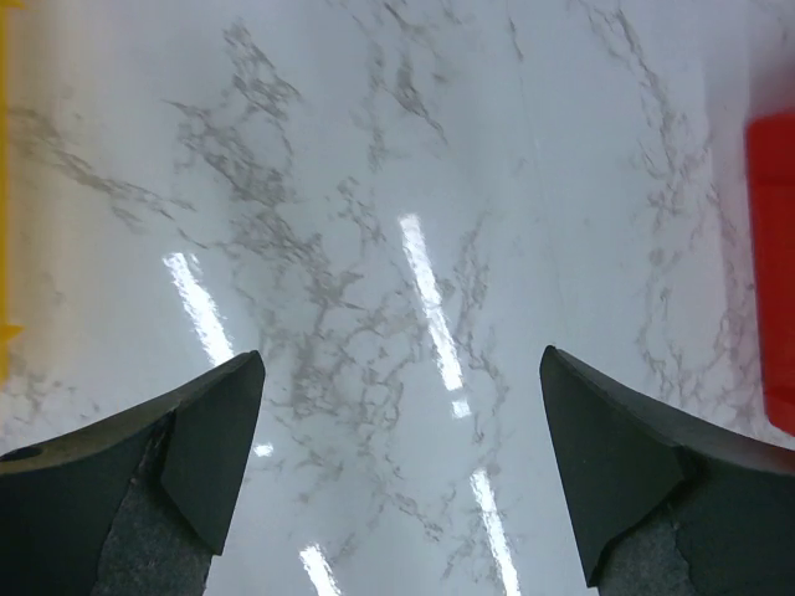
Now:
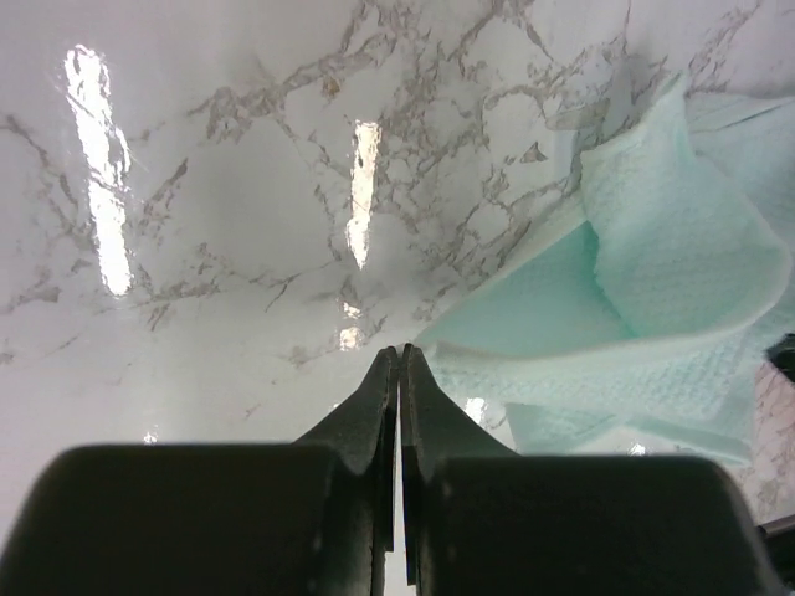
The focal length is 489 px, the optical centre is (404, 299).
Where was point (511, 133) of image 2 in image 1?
[364, 350]
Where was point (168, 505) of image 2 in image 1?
on the gripper
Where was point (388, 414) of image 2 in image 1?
on the gripper
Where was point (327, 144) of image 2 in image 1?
[272, 397]
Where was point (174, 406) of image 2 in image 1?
[249, 543]
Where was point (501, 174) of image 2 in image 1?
[370, 370]
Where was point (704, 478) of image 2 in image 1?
on the gripper
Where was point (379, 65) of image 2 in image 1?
[280, 356]
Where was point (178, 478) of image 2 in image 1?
on the gripper
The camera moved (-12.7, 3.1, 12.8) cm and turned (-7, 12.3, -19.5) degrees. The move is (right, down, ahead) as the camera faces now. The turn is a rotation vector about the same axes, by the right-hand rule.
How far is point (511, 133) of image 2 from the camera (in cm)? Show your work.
Same point in image 1: (364, 350)
Lens distortion: small
Corrected for the turn = (364, 350) rotated by (7, -12.3, 19.5) degrees = (252, 257)
Disparity in x = 252 - 511 = -259 px
Pixels from centre = 252 - 404 = -152 px
Depth = (focal length × move right - pixels from centre × move ahead) / disparity = (489 × (-12.7) - (-152) × 12.8) / (-259) = (-6210.3 - (-1945.6)) / (-259) = -4264.7 / (-259) = 16.5 cm
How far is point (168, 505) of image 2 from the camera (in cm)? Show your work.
Same point in image 1: it moves with the camera, so can't triangulate
Depth ≈ 3.2 cm
